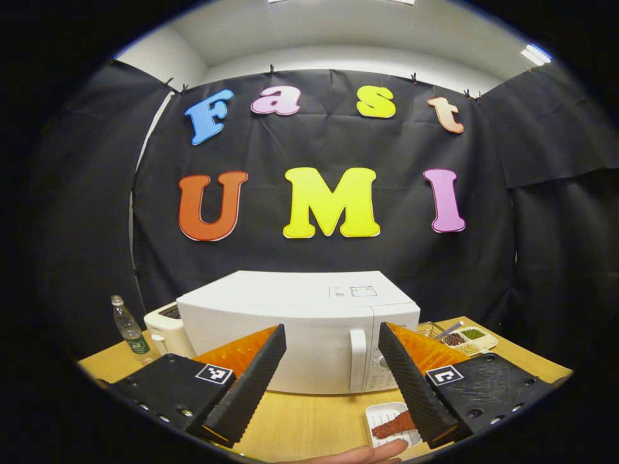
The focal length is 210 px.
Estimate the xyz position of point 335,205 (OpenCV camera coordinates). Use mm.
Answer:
(91, -104, 713)

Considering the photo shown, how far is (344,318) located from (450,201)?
70.2 centimetres

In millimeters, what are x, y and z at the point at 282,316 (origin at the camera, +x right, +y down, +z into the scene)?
(-41, 133, 263)

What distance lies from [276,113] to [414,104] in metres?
0.649

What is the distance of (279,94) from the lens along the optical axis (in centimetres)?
74.3

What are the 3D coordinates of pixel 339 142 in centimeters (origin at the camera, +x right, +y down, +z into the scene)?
(10.7, -39.4, 72.4)

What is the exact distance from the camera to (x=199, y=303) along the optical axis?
0.283 meters

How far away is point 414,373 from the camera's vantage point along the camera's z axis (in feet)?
0.215

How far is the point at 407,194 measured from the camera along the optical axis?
0.692 metres

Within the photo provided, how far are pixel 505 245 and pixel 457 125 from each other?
711mm

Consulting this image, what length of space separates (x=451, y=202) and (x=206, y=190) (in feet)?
3.147

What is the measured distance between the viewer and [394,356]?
99 mm

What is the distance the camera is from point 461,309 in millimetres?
633

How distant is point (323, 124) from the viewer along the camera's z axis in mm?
732

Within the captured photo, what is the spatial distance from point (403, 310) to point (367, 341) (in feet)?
0.240

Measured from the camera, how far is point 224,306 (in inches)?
11.25

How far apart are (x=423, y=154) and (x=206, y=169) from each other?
2.925ft

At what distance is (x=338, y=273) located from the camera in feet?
1.736
